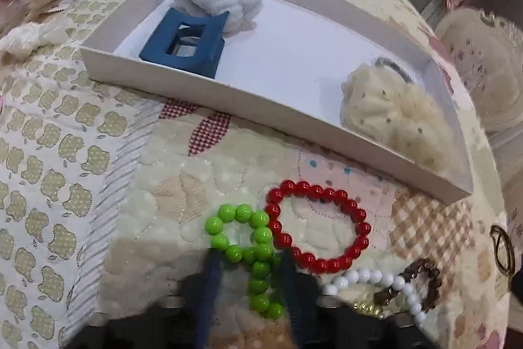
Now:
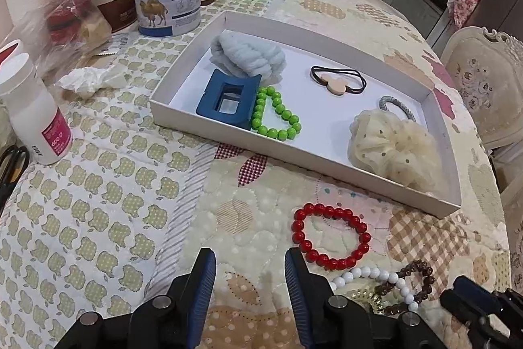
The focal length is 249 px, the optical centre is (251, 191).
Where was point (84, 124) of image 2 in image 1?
[15, 88]
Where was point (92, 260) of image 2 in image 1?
[10, 258]
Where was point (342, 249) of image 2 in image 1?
[333, 244]
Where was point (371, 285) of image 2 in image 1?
[369, 292]
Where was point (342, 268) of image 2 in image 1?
[333, 271]
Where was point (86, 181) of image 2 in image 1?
[8, 157]
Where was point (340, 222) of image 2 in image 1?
[330, 206]
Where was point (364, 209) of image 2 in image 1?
[361, 190]
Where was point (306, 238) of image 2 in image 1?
[283, 230]
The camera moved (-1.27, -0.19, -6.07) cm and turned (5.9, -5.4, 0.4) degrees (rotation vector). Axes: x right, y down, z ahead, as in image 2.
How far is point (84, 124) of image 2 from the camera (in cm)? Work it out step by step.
Match in image 1: (15, 88)
Lens distortion: too large to triangulate
Depth by eye: about 20.9 cm
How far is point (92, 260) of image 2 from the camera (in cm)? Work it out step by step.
Match in image 1: (10, 258)
Lens distortion: too large to triangulate
Depth by eye: about 16.3 cm
